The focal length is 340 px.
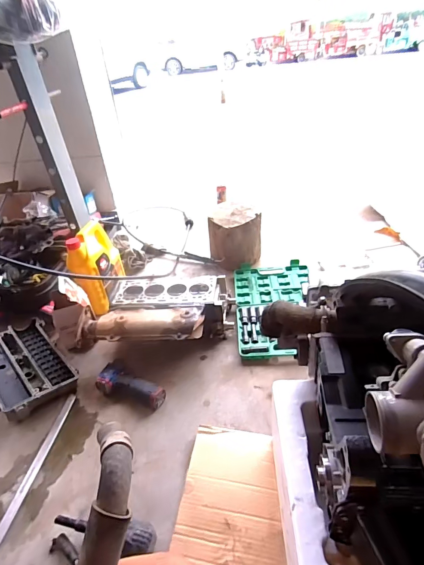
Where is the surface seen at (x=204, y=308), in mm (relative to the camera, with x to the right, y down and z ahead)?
(-21, 80, 1016)

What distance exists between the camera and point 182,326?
3.082 ft

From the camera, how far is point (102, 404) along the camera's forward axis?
36.48 inches

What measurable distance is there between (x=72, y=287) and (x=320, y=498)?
88.5cm

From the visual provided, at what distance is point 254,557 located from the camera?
62.5 cm

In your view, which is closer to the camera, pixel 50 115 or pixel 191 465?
pixel 191 465

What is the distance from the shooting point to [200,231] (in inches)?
65.33

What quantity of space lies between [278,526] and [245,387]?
334 mm

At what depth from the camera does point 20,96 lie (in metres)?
1.095

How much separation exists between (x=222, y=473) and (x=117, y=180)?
1.416 m

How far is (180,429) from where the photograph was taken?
2.777ft

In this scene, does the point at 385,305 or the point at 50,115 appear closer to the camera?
the point at 385,305

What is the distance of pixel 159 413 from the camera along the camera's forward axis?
2.930 ft

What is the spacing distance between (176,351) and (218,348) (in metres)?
0.130

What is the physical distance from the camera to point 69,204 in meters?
1.304

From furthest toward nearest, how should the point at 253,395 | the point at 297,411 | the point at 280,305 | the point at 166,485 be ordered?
the point at 253,395 > the point at 166,485 > the point at 297,411 > the point at 280,305

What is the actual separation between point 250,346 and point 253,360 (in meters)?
0.043

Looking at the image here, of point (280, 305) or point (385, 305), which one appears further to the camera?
point (280, 305)

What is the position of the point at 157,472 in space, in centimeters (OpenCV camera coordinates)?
(-12.4, 43.0, 75.8)

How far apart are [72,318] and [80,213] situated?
1.632 feet

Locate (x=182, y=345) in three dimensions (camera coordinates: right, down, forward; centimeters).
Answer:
(-9.4, 20.0, 107.2)

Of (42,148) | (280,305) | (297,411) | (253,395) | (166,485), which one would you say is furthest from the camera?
(42,148)

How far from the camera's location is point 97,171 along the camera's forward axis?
162.8cm
